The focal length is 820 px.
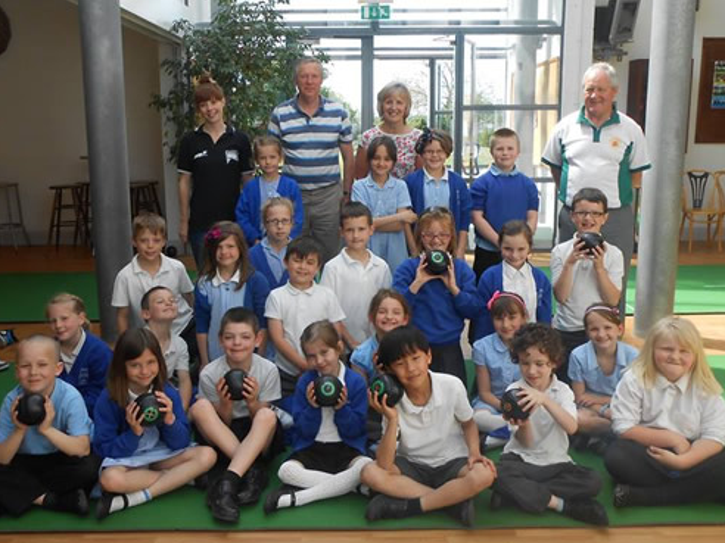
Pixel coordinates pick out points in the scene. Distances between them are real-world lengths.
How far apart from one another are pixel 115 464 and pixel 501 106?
19.6 ft

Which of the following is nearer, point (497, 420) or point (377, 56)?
point (497, 420)

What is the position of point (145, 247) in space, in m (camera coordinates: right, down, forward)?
(-1.02, -0.11, 3.81)

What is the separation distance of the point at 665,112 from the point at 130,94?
5.60 meters

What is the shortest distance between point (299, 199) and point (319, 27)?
4234 millimetres

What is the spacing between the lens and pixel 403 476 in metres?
2.89

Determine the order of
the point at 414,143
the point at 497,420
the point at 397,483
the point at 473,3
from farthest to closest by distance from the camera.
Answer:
the point at 473,3, the point at 414,143, the point at 497,420, the point at 397,483

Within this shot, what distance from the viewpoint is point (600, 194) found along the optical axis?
12.4ft

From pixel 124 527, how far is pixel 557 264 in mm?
2243

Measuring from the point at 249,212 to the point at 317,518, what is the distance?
6.00ft

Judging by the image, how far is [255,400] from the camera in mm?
3219

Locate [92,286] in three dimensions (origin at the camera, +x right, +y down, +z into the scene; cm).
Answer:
(-216, 12, 652)

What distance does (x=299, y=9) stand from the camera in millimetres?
7976

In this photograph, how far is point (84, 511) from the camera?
2.88 m

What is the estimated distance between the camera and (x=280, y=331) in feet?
11.6

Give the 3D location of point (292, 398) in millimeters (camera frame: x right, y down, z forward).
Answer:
(-306, 553, 3579)

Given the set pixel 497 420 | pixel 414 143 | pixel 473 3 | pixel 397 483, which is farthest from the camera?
pixel 473 3

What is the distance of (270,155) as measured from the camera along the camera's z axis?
159 inches

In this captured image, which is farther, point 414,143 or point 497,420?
point 414,143

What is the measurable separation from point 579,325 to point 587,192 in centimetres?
63

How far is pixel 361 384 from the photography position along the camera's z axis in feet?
10.3

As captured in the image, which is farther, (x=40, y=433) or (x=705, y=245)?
(x=705, y=245)

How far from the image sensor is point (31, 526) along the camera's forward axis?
2808mm
